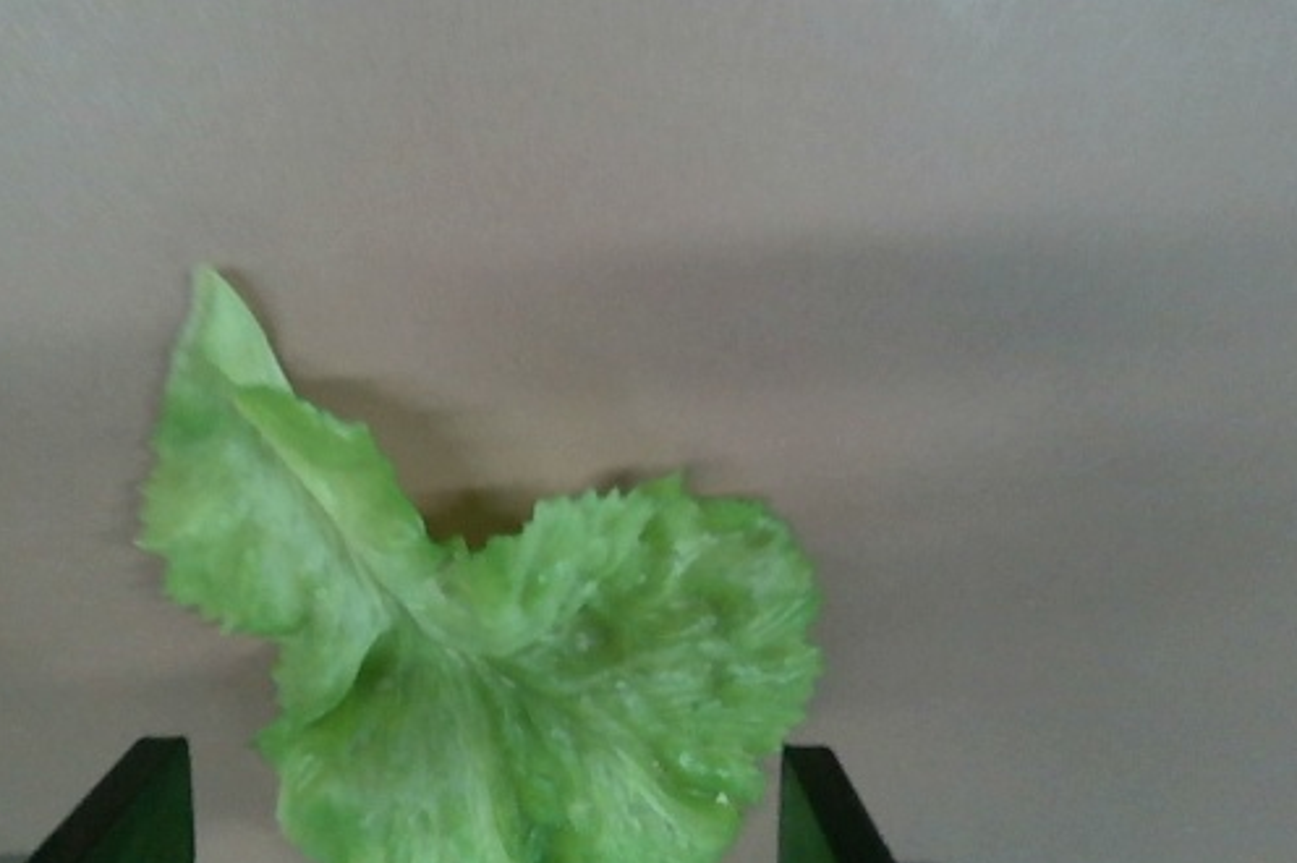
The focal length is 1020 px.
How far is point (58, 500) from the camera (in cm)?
20.6
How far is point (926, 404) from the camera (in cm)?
22.1
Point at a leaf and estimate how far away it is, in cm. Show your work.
Location: (534, 720)
Edges: (145, 537), (758, 794)
Size in pixels = √((758 - 145)² + (794 - 537)²) = 665 px
Real size ≈ 14.7 cm
Distance = focal length × real size / size in pixels = 1020 × 14.7 / 665 = 22.5 cm
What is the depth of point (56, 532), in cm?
20.8
